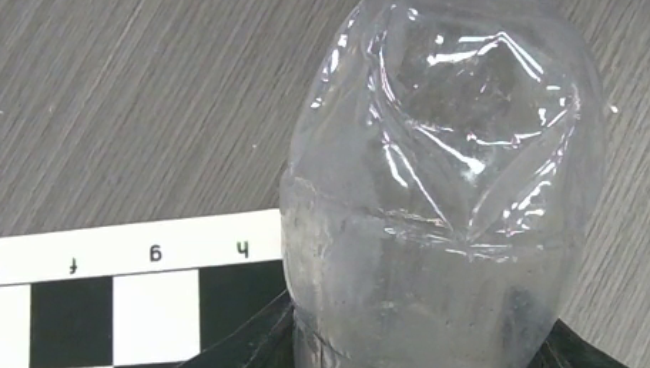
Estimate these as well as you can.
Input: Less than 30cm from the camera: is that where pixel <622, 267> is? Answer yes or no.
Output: Yes.
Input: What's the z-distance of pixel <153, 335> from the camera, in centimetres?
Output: 25.7cm.
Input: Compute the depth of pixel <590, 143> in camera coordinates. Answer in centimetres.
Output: 22.9cm.
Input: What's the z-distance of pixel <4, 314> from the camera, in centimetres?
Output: 27.5cm.
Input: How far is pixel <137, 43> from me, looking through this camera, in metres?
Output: 0.290m.
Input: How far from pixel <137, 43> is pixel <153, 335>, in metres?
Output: 0.128m.
